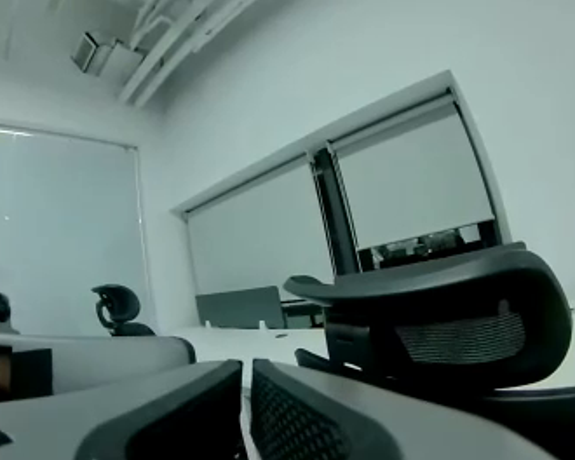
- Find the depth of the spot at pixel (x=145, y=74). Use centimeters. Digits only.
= 179.4
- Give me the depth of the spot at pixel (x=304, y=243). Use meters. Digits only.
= 1.639
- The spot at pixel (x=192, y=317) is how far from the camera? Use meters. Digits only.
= 2.128
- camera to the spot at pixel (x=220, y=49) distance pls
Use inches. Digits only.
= 72.9
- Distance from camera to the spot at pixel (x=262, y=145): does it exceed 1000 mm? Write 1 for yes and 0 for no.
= 1
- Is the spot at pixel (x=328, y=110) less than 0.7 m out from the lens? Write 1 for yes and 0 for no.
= 0
